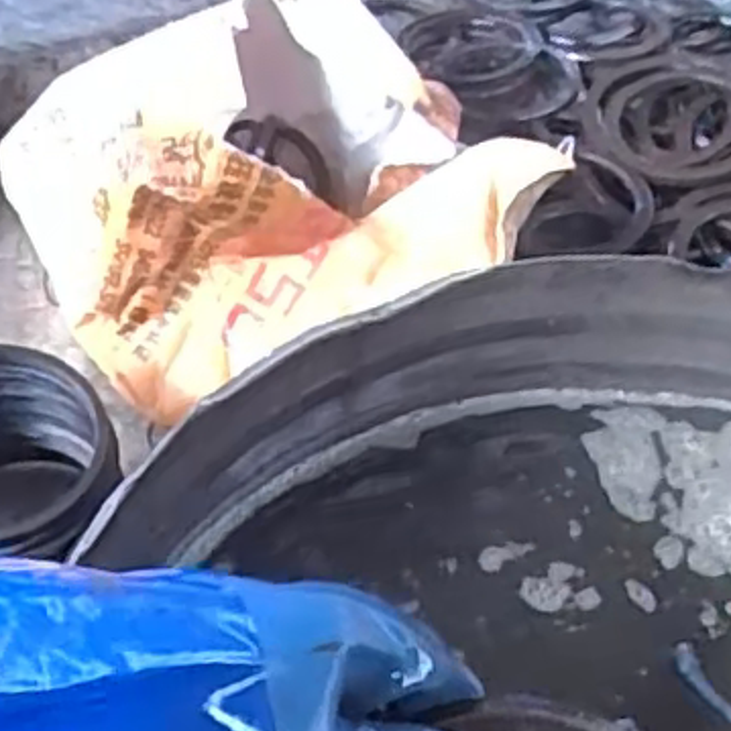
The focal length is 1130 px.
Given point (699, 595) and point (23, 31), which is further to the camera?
point (23, 31)

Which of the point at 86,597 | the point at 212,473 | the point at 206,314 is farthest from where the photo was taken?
the point at 206,314

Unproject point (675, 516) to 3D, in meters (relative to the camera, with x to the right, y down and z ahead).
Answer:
(0.151, 0.074, 0.550)

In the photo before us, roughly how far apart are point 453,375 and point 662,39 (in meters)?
0.665

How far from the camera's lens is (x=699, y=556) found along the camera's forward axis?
53.9 cm

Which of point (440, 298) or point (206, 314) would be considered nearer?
point (440, 298)

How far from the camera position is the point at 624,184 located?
96.1cm

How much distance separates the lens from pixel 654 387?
59.2 cm

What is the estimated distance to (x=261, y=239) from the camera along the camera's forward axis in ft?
2.607

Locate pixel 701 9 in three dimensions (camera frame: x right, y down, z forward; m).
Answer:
(0.345, -0.365, 1.186)

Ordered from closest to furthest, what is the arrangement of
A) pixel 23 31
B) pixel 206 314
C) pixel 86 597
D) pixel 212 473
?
1. pixel 86 597
2. pixel 212 473
3. pixel 206 314
4. pixel 23 31

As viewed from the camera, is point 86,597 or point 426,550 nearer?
point 86,597

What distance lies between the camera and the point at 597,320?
546mm

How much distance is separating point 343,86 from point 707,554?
48.5cm

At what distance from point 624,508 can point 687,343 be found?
0.088m

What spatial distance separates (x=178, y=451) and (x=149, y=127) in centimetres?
38.1

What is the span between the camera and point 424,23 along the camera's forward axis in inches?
43.66

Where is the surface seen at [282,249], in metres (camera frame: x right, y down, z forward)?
(-0.059, -0.082, 0.808)

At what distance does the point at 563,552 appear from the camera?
1.751ft

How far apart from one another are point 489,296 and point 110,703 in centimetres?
27.5

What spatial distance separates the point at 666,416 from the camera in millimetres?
595

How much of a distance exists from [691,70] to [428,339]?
61.7cm

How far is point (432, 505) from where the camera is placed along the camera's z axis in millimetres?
552
